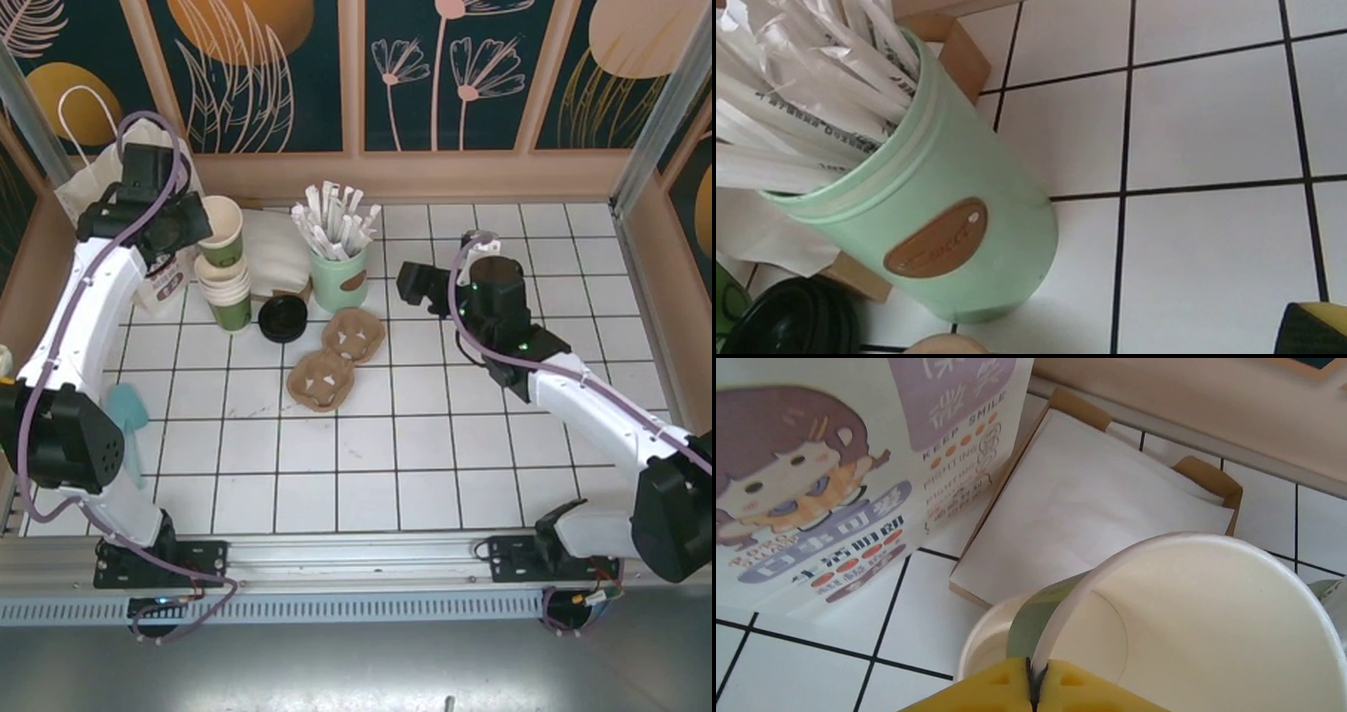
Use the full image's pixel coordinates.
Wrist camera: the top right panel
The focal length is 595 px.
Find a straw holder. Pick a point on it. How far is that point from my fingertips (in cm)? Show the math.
Where the fingertips would meet: at (993, 339), depth ≈ 9.3 cm
Straw holder: at (936, 203), depth ≈ 27.4 cm
Ahead = object depth − fingertip depth = 27.4 − 9.3 = 18.1 cm
Right of the fingertips ≈ -2.2 cm
Down from the fingertips ≈ 0.4 cm
Total distance = √(ahead² + right² + down²) = √(18.1² + (-2.2)² + 0.4²) = 18.2 cm
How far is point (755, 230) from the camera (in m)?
0.428
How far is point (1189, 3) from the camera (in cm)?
42.4
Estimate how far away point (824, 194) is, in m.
0.248
